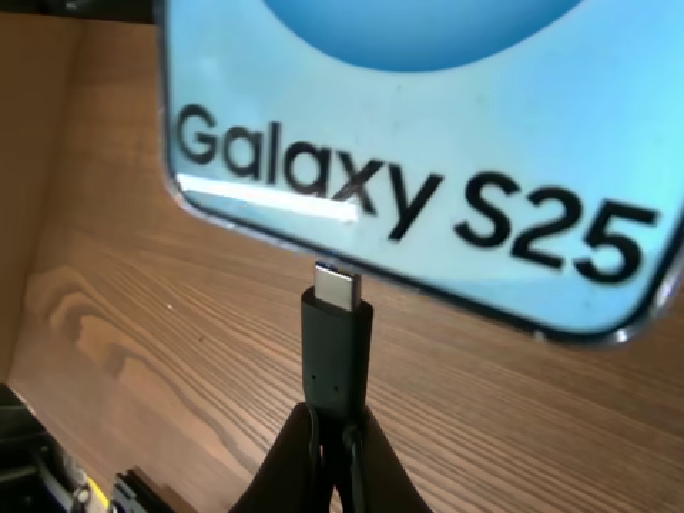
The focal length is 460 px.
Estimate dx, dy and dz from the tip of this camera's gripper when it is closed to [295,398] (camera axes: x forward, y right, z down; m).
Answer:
(0.308, -0.038, 0.089)

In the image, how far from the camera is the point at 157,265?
541 millimetres

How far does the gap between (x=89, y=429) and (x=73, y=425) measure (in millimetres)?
45

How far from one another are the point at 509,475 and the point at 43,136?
80.5cm

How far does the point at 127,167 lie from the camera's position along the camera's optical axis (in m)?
0.60

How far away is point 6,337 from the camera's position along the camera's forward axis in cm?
75.8

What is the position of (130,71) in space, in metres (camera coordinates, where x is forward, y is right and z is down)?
(0.624, -0.290, -0.253)

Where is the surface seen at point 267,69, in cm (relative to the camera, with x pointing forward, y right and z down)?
(6.1, -1.0, -2.5)

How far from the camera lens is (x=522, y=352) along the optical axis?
30.0 cm

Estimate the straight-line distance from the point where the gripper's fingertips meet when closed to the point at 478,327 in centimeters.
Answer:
24.3

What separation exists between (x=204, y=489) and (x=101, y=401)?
21.7 cm

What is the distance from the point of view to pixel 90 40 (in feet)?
2.31

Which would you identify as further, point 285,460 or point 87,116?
point 87,116

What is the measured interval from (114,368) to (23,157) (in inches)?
15.60

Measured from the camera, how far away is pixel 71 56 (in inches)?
28.79

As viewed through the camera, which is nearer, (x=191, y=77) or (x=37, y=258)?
(x=191, y=77)

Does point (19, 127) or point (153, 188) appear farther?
point (19, 127)

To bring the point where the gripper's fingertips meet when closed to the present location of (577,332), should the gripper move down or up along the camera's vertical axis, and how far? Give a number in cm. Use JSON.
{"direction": "up", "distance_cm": 2.6}

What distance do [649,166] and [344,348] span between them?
5.4cm

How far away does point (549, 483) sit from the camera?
0.931 feet

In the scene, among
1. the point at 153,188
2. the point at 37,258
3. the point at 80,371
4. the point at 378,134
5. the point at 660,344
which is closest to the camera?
the point at 378,134

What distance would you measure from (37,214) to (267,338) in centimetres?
56.0

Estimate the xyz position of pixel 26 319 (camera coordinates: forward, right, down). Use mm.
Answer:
(744, -518, 104)

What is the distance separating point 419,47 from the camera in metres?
0.05

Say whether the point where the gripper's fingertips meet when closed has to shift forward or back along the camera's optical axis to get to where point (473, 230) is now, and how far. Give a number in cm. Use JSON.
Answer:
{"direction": "back", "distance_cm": 4.1}

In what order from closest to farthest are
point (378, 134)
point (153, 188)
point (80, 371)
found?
point (378, 134), point (153, 188), point (80, 371)

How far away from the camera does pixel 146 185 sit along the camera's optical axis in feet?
1.88
